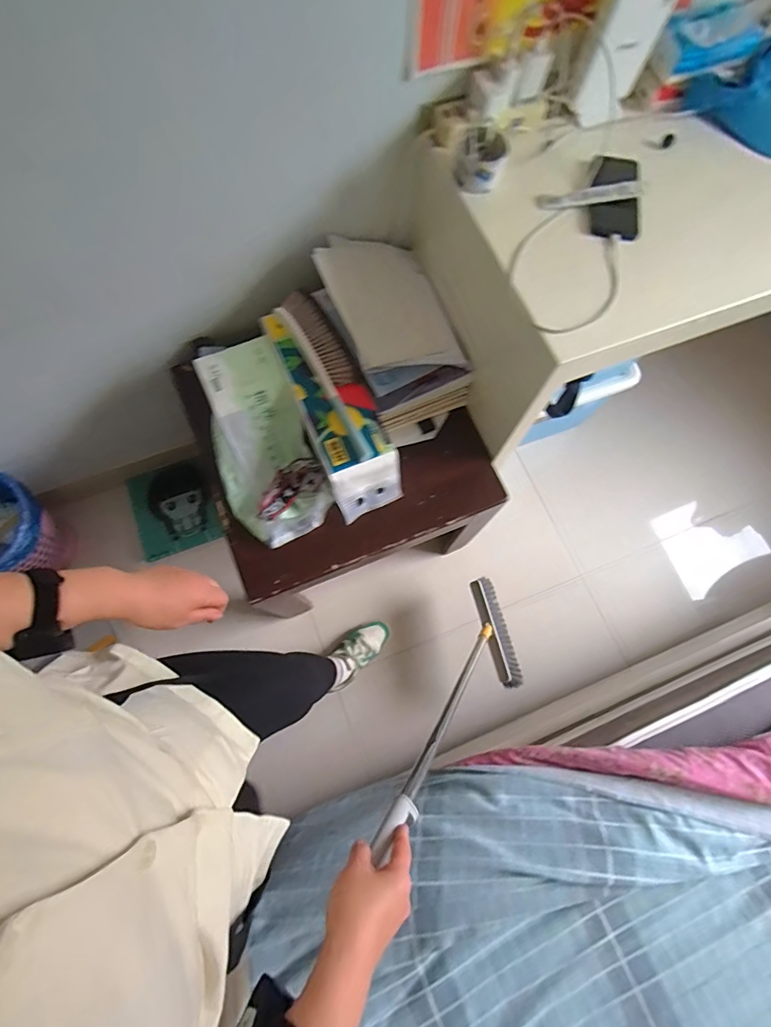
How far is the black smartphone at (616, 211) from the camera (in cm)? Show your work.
Edges: (606, 155), (606, 239)
Physical span parallel to the image plane ≈ 13.4 cm
Span in pixels = 239 − 155 = 84 px
Focal length ≈ 450 px
Distance from the camera = focal length × physical span ÷ span in pixels = 450 × 13.4 ÷ 84 = 71.8 cm
